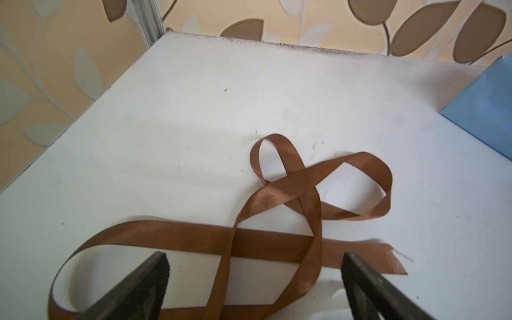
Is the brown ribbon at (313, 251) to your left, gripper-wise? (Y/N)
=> N
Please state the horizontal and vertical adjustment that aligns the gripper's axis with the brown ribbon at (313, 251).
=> right: 1.9 in / down: 1.6 in
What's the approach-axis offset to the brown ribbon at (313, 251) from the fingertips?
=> 1.4 in
